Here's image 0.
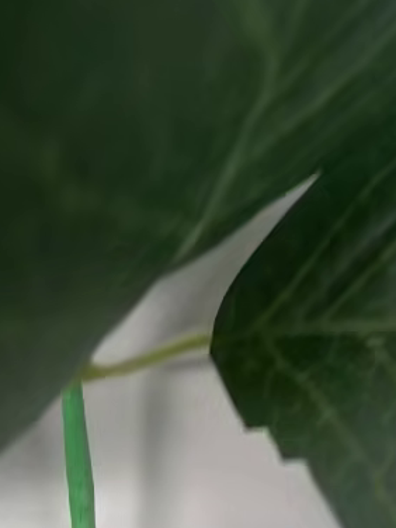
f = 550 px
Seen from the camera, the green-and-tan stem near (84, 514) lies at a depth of 0.106 m.
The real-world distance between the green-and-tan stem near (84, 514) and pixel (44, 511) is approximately 0.009 m.
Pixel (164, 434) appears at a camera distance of 0.100 m.
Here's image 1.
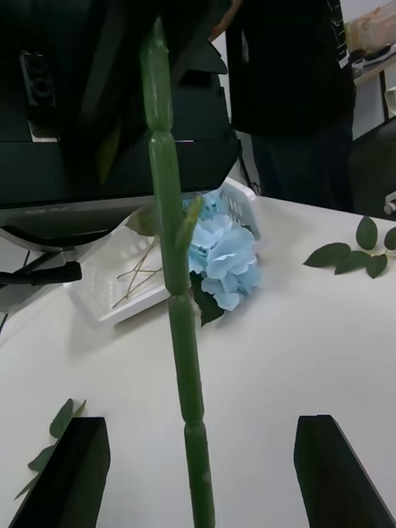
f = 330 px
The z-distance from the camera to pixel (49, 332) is 0.689 m.
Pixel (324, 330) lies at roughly 0.409 m from the camera.
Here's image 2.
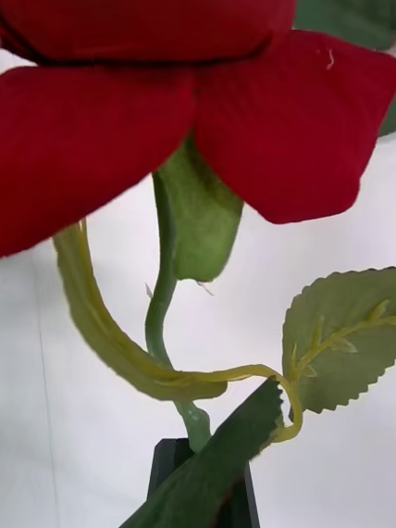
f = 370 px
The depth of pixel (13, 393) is 0.267 m.
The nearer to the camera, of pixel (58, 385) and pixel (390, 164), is pixel (390, 164).
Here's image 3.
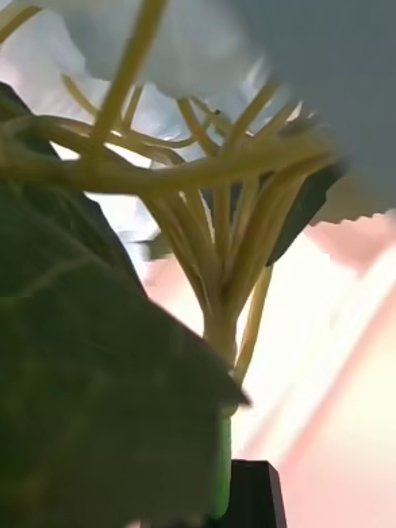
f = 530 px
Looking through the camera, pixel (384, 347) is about 0.330 m away.
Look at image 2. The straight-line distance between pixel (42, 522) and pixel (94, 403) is 0.127 m.
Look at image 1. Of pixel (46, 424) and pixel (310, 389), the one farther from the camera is pixel (46, 424).
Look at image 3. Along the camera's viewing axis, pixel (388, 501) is 0.312 m out.
